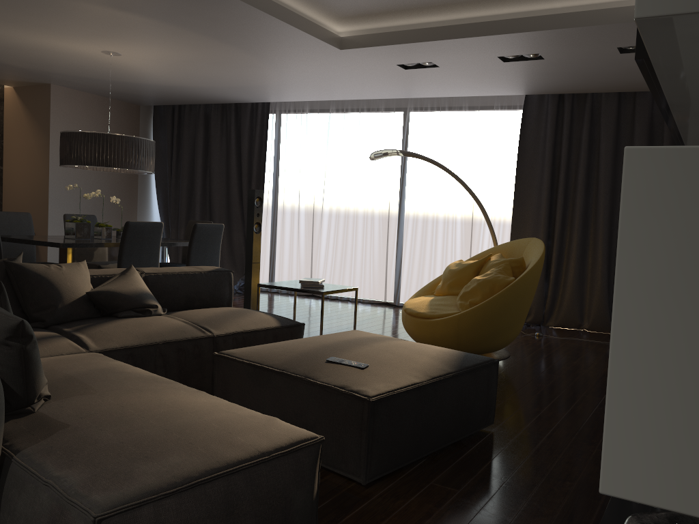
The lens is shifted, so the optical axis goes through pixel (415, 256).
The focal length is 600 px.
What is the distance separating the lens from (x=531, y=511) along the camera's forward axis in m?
2.31

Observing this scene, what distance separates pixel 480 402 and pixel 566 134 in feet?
13.4

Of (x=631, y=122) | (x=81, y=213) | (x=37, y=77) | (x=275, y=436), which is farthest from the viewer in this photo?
(x=81, y=213)

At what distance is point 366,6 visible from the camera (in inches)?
179

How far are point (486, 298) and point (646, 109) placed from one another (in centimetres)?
293

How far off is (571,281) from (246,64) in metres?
3.98

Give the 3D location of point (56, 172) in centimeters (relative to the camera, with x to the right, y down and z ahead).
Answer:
(-441, -102, 738)

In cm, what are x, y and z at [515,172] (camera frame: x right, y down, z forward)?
(110, -91, 657)

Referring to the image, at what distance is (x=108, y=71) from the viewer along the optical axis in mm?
6387

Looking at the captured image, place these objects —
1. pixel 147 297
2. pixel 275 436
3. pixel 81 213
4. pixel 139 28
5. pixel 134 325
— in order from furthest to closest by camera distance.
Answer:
pixel 81 213
pixel 139 28
pixel 147 297
pixel 134 325
pixel 275 436

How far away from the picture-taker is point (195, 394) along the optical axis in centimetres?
224

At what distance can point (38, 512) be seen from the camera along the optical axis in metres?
1.51

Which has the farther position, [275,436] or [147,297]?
[147,297]

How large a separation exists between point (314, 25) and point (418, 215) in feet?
10.1

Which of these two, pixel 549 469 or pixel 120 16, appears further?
pixel 120 16

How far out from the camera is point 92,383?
7.23 feet

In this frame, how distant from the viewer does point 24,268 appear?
3176mm

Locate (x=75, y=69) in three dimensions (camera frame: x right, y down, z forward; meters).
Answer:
(-3.61, -1.98, 6.38)

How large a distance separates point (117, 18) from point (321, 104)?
3475 mm

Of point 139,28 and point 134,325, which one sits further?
point 139,28

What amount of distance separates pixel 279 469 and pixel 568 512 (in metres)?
1.19

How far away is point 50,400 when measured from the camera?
2.01 meters

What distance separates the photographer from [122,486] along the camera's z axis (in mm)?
1483
